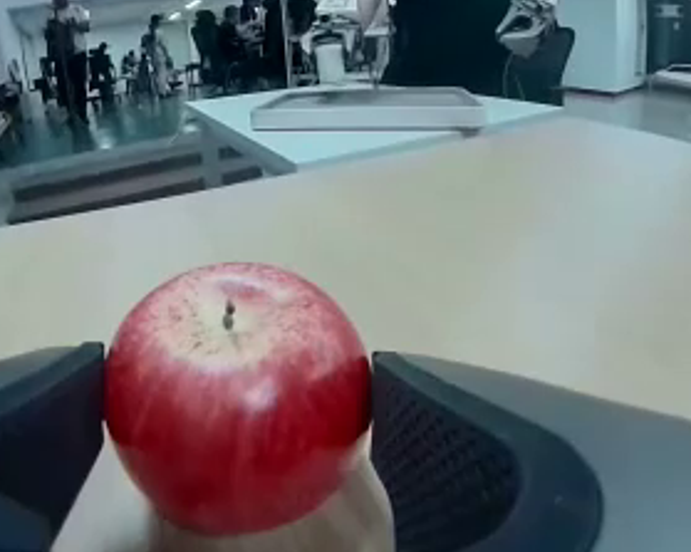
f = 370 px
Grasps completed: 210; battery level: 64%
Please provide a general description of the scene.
A gripper with dark fingers holds a red apple near a pale tabletop. Beyond it stands a white table with a shallow, light-coloured tray on it. Several people and dark chairs are visible in the background of a large indoor room.

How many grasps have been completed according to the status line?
A total of 210 grasps have been completed.

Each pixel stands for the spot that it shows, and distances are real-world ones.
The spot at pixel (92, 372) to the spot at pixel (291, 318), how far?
5.1 cm

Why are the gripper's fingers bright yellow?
They are dark, not yellow.

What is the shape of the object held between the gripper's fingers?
Roughly spherical.

